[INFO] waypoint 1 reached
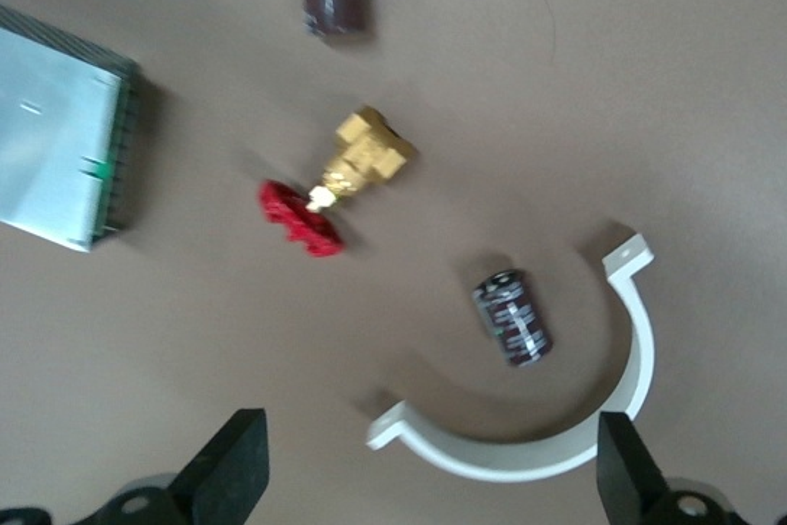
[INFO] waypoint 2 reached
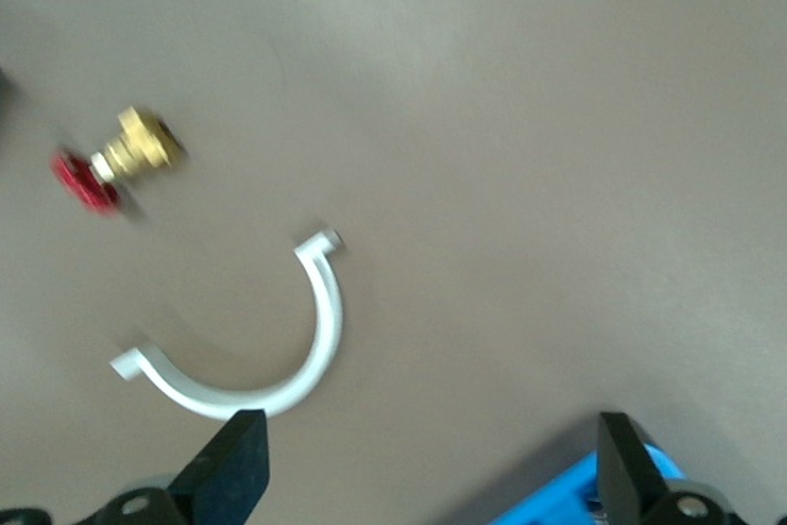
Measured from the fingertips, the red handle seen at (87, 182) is 35.5 centimeters away.
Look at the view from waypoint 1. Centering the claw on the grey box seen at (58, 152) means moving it 19.2 centimeters to the left and 9.1 centimeters up.
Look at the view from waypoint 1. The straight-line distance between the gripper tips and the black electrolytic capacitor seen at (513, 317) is 14.0 centimeters.
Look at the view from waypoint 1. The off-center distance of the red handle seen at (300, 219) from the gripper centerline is 7.1 centimeters to the left.
